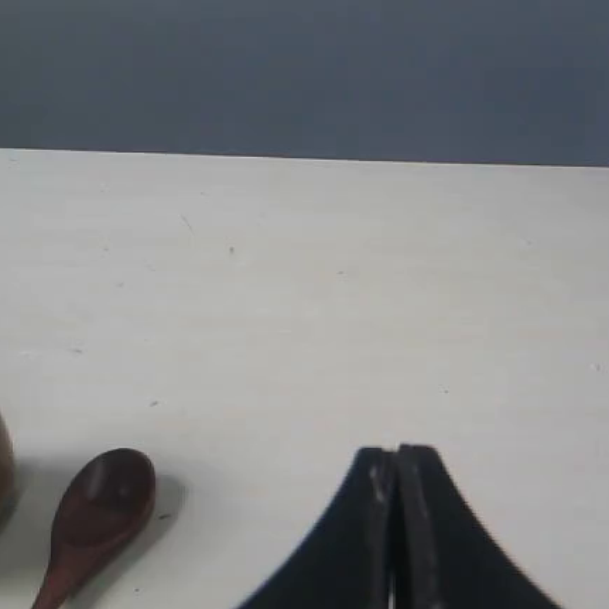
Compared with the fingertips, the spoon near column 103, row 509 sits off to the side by 13 centimetres to the left.
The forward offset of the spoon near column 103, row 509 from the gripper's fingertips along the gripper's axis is 16 centimetres.
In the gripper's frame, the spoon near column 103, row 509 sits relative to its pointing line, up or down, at 12 centimetres down.
